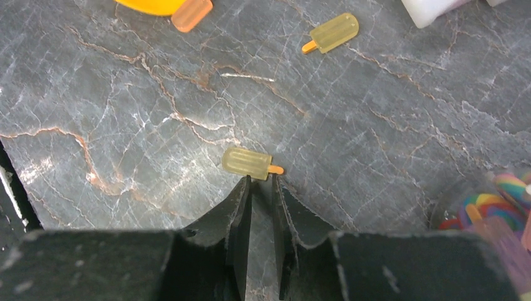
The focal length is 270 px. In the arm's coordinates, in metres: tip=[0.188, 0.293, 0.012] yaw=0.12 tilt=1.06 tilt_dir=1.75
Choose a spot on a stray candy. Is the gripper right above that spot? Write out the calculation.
Stray candy: at (246, 162)
Where the gripper would land: (262, 182)
Gap right in the image ≈ -0.009 m
Gap up in the image ≈ 0.011 m
Image right, in the arm's axes = (cos(yaw), sin(yaw)) = (cos(0.12), sin(0.12)) = (0.993, 0.120)
Image up, in the arm's axes = (-sin(yaw), cos(yaw)) = (-0.120, 0.993)
Move = gap right × image right + gap up × image up = -0.009 × (0.993, 0.120) + 0.011 × (-0.120, 0.993) = (-0.010, 0.010) m
Goal = tip + move = (0.188, 0.293) + (-0.010, 0.010) = (0.178, 0.303) m
Distance to move = √((-0.010)² + 0.010²) = 0.014 m
Lined up (within 0.02 m)? 0.014 < 0.02, so yes
